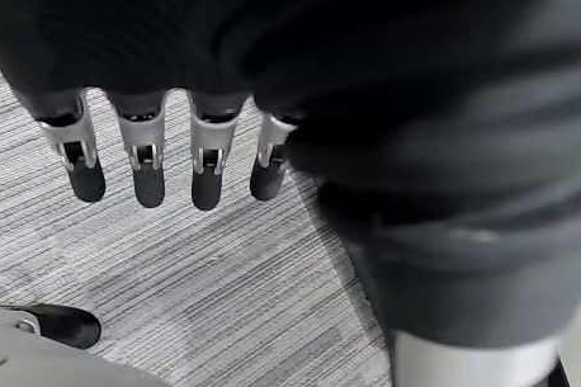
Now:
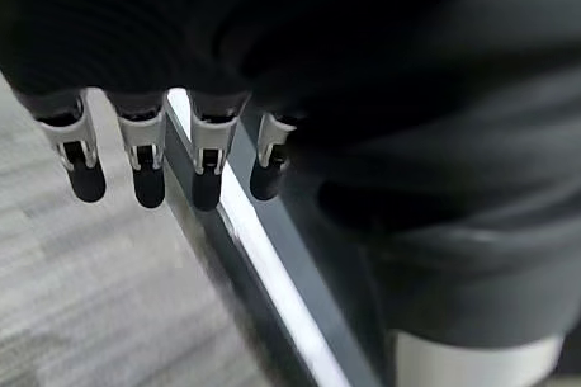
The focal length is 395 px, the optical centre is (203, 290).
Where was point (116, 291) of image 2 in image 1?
[184, 138]
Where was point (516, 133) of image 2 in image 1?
on the gripper
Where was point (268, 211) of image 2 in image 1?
hidden
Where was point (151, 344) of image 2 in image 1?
hidden
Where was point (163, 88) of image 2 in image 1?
on the gripper
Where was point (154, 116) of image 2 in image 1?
on the gripper
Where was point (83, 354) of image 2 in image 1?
hidden
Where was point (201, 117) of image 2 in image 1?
on the gripper
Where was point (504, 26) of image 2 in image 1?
on the gripper
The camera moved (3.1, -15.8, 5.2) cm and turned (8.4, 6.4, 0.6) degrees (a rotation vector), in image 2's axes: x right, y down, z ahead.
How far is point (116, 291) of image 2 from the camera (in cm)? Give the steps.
Same point in image 1: (184, 138)
Lens distortion: small
Without the rotation = (184, 138) rotated by (-8.4, -6.4, -0.6) degrees = (140, 200)
Shift in y = 200 − 291 = -91 px
Pixels from centre = 200 − 290 = -90 px
Depth = (focal length × move down − pixels from centre × move ahead) / shift = (395 × (-15.8) − (-90) × 5.2) / (-91) = (-6241 − (-468)) / (-91) = -5773 / (-91) = 63.4 cm
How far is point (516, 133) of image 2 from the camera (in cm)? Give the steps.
Same point in image 1: it moves with the camera, so can't triangulate
Estimated depth ≈ 3.9 cm
